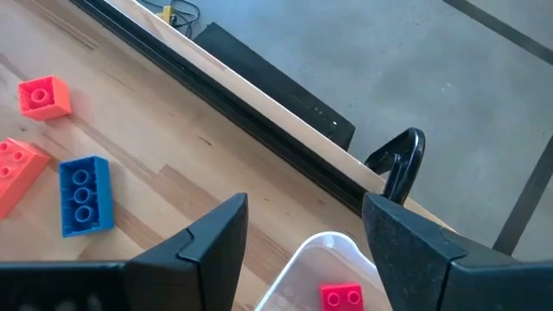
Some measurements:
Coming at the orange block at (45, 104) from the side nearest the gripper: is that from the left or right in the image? right
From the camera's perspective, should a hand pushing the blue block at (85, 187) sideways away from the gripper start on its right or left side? right
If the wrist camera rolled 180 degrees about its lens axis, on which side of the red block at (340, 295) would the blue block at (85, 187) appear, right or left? right
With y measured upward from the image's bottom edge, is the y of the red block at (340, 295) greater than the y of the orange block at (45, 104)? no
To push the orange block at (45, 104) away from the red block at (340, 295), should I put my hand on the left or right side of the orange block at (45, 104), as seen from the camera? right
